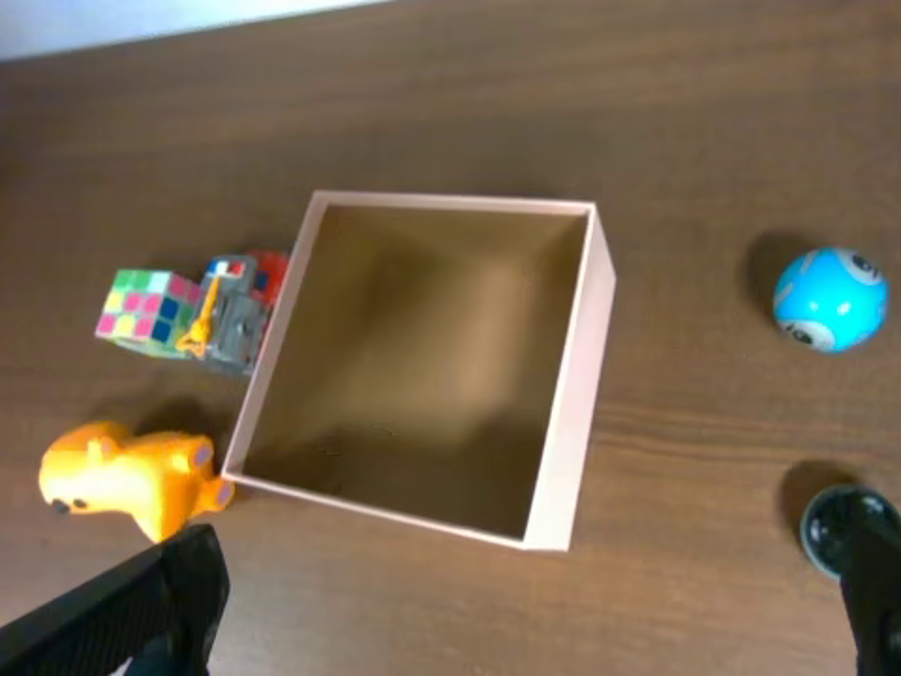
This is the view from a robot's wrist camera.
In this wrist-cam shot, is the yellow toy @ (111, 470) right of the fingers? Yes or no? No.
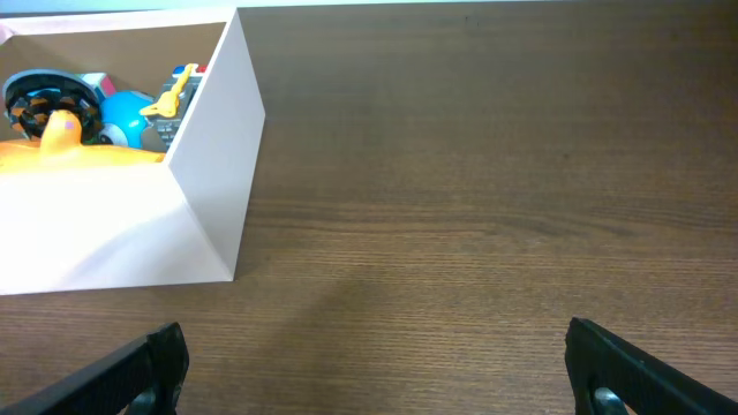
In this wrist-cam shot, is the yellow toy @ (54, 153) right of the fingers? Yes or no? No.
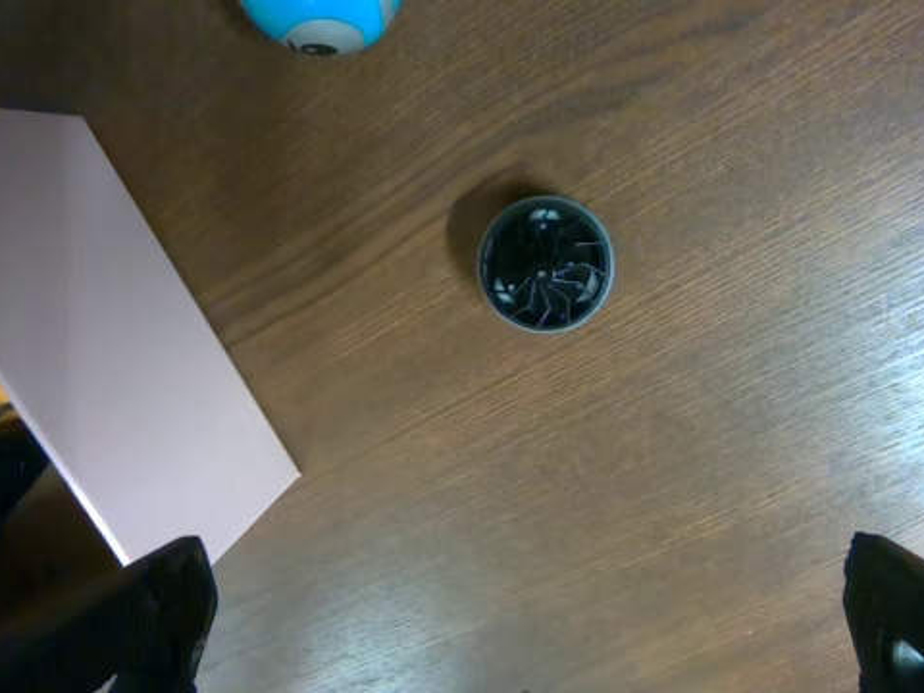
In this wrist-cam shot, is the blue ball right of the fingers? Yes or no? No.
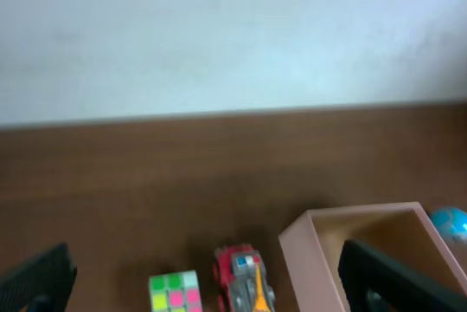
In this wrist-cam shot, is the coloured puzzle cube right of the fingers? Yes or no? No.
